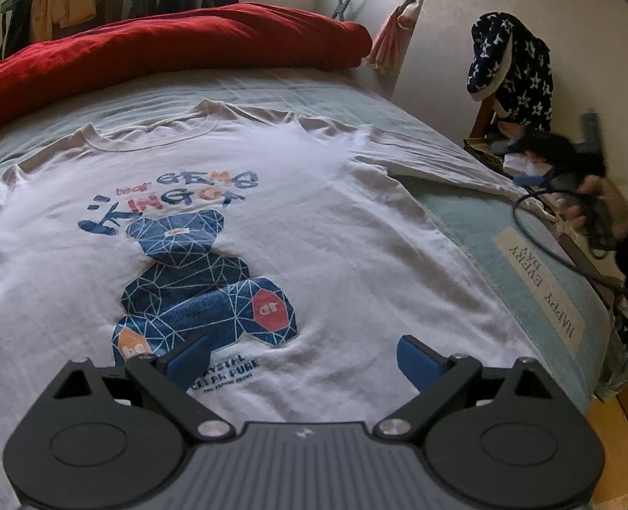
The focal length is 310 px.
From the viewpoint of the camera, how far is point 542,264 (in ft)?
0.965

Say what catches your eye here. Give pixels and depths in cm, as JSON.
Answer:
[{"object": "blue bear", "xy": [200, 284], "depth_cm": 16.9}, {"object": "white T-shirt", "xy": [349, 218], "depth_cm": 24.2}, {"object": "red blanket", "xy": [163, 49], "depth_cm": 42.9}, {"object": "bed", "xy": [494, 235], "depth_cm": 29.8}]

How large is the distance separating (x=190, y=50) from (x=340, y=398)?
619mm

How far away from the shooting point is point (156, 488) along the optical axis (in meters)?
0.038

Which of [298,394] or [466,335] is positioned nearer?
[298,394]

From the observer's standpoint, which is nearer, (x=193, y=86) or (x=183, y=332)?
(x=183, y=332)

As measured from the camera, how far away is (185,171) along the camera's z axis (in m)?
0.242

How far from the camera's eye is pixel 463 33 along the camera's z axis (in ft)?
3.596

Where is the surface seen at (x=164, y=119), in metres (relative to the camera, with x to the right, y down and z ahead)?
(-0.177, -0.165, 0.312)

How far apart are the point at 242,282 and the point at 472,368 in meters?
0.134

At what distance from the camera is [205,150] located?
0.887 ft

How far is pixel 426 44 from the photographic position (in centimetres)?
131.3

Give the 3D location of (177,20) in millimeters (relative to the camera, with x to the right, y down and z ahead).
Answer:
(-283, -502, 462)

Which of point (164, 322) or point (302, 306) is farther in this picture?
point (302, 306)

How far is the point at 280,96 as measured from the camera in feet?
1.495

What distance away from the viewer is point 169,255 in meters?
0.175

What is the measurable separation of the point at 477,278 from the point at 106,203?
0.303 meters

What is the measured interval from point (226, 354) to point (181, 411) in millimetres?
82
